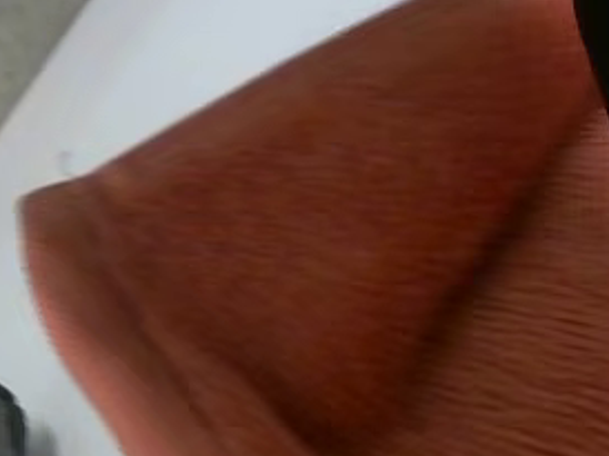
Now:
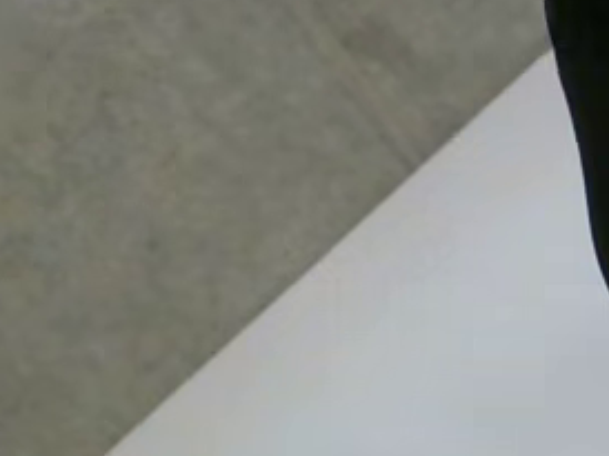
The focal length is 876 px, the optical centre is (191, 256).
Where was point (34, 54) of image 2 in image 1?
out of view
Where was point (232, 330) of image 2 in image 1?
out of view
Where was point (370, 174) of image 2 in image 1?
[41, 10]
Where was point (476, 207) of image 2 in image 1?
[154, 2]
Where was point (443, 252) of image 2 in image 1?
[125, 60]
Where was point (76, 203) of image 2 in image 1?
out of view
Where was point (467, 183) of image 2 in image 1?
out of view
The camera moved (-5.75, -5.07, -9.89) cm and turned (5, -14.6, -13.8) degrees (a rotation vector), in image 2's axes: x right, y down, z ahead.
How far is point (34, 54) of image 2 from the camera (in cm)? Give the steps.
Same point in image 1: out of view, so can't triangulate
Estimated depth: about 65.0 cm
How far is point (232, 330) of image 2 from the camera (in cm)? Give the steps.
Same point in image 1: out of view, so can't triangulate
Estimated depth: about 70.6 cm
